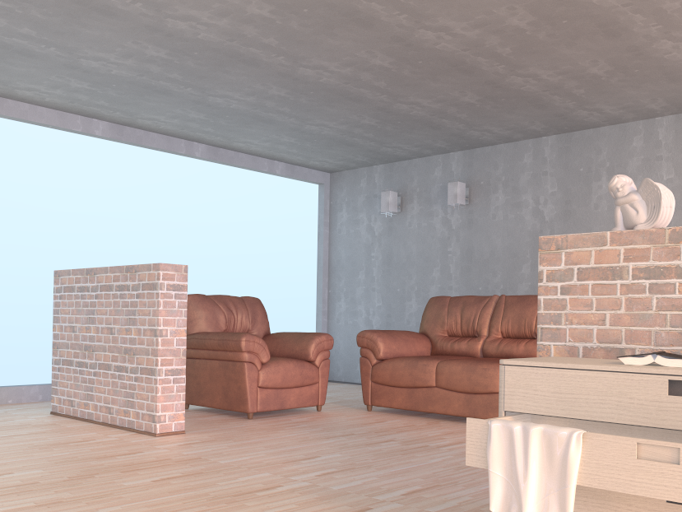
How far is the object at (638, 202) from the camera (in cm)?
258.7
